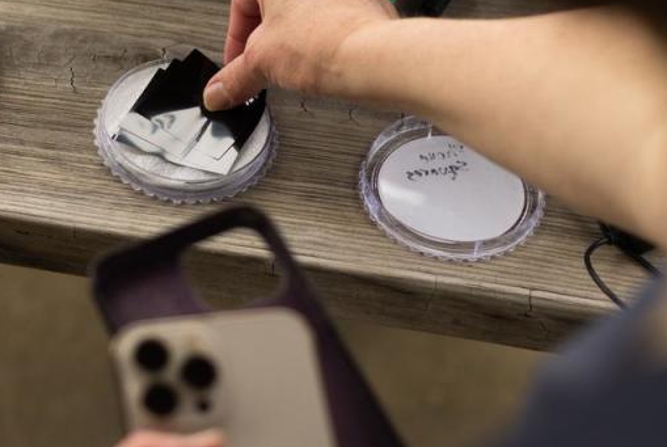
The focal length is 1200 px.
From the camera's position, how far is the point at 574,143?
2.11 feet

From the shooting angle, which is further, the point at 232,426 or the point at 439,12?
the point at 439,12

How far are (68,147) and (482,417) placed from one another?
0.79 m

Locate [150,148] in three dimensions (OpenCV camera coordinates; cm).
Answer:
(-11, -5, 73)

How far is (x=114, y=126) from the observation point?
2.43ft

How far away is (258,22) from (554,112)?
0.22 metres

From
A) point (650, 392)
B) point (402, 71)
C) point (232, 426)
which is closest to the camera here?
point (650, 392)

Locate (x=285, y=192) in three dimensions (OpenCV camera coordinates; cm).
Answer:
(-3, -2, 74)

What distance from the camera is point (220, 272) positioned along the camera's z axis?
2.38ft

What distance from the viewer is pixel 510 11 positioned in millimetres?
853

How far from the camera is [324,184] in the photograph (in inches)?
29.3

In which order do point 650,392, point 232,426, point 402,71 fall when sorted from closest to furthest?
point 650,392, point 232,426, point 402,71

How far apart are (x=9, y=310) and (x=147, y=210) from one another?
76 centimetres

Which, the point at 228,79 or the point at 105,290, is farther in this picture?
the point at 228,79

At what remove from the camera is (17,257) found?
750mm

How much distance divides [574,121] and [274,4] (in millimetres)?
210

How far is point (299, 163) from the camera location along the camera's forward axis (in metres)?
0.75

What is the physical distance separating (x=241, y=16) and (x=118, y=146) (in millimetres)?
122

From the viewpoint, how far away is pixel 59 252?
0.73 meters

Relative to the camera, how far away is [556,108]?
66 centimetres

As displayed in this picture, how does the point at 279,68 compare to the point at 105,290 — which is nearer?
the point at 105,290

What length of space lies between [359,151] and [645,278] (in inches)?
7.4

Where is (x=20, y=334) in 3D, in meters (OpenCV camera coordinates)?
(-0.37, 0.13, 1.40)
